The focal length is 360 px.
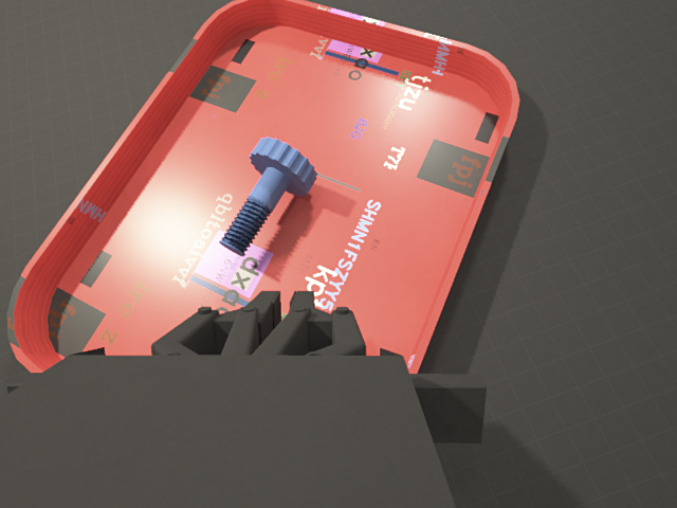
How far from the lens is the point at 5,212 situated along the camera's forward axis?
0.239 m

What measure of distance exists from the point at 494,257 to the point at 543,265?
26 millimetres

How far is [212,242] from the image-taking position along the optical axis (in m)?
0.216

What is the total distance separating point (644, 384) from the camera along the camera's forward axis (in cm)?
17.5

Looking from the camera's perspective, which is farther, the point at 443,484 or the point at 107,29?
the point at 107,29

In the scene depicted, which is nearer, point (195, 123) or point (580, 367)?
point (580, 367)

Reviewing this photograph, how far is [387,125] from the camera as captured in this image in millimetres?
231

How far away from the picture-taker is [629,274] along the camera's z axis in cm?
19.2

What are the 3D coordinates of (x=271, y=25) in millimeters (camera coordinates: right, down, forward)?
(-50, -170, 268)

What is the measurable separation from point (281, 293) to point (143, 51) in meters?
0.225

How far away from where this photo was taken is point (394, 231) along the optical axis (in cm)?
20.8

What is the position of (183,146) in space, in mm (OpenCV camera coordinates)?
(-104, -72, 240)

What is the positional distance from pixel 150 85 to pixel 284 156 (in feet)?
0.499

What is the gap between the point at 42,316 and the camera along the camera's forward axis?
20.7 cm

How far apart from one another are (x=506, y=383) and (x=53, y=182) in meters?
0.307

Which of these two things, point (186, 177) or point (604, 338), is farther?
point (186, 177)

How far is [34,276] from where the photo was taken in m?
0.200
